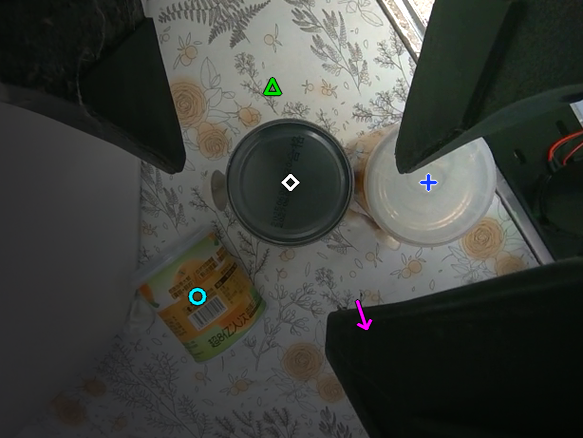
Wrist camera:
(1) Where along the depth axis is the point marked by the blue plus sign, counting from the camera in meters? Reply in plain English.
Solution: It's roughly 0.185 meters from the lens.
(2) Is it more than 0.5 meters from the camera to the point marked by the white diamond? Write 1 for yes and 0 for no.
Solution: 0
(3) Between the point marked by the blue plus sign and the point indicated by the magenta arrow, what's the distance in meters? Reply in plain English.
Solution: Best guess: 0.116 meters.
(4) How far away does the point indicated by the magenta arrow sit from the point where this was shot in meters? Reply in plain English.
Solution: 0.090 meters.
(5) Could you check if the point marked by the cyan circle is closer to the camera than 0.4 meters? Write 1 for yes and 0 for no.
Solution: 1
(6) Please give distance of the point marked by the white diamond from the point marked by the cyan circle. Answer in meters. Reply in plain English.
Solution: Just about 0.132 meters.
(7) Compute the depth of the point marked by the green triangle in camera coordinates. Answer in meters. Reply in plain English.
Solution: The point marked by the green triangle sits about 0.314 meters away.
